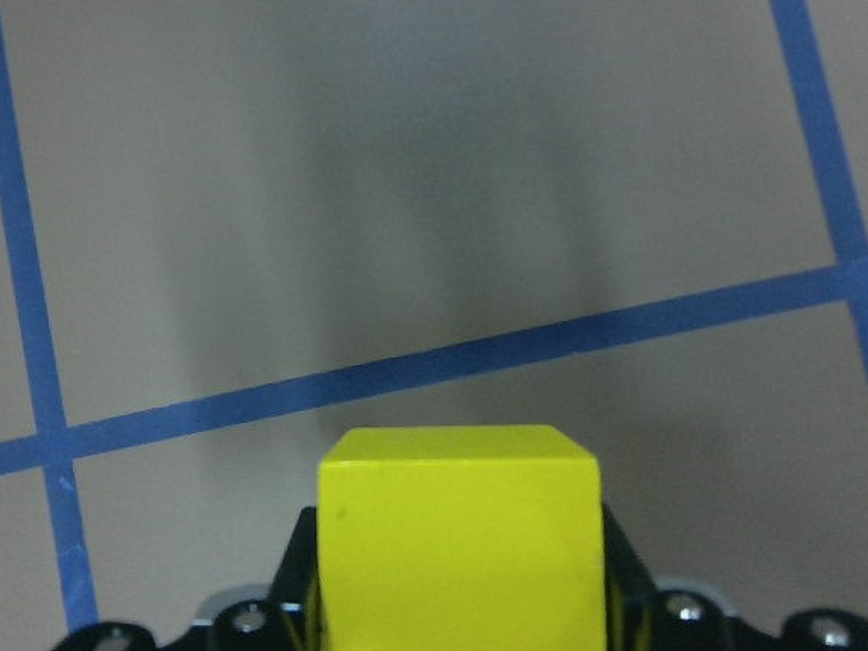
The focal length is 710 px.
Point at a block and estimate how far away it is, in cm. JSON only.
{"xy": [461, 533], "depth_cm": 13.2}
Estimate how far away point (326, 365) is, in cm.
22.0
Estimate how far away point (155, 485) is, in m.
0.22
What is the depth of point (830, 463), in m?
0.20
